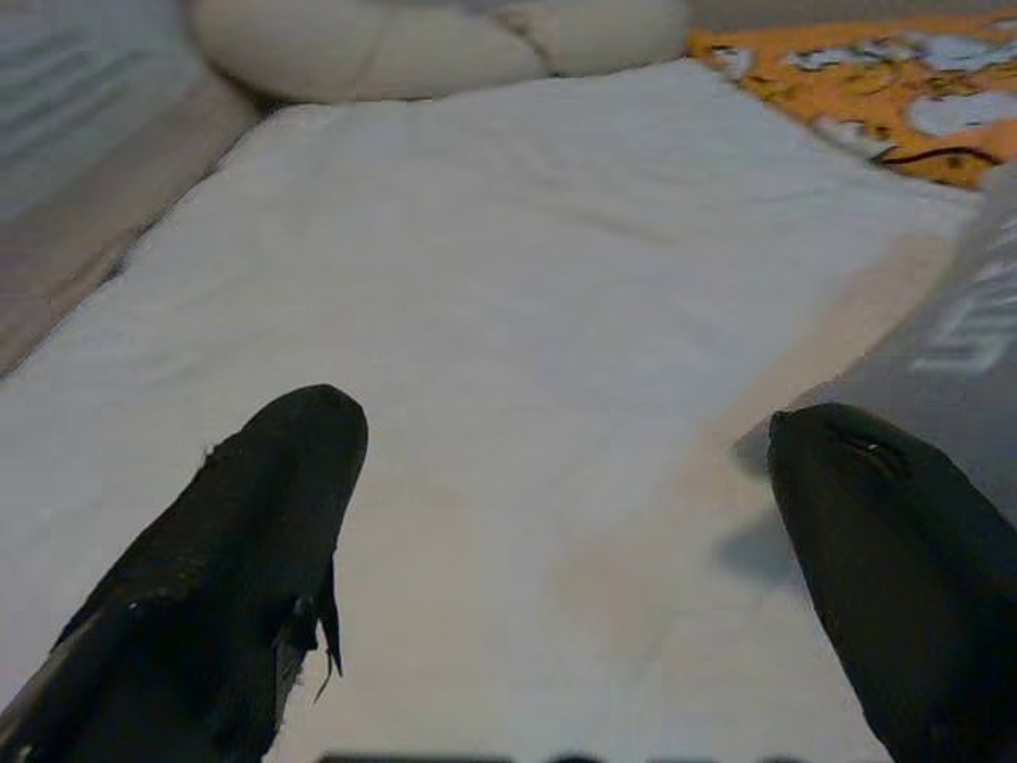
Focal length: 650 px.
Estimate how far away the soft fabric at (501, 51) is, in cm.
92.9
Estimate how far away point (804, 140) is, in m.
0.687
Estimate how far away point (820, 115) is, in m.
0.723
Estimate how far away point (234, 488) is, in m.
0.069
